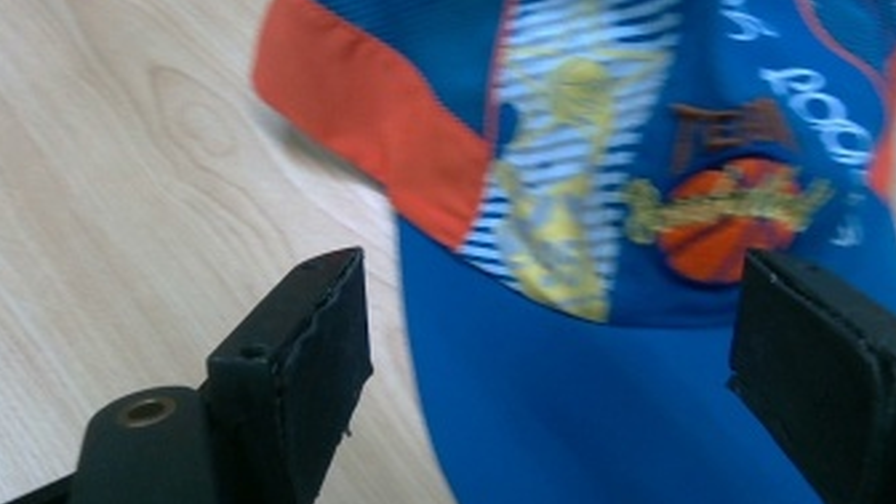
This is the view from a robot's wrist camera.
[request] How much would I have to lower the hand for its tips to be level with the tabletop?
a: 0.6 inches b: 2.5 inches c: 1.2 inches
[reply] b
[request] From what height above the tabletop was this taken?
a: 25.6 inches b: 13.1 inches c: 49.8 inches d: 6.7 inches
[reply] d
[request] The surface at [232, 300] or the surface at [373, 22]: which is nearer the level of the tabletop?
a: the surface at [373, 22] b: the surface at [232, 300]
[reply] b
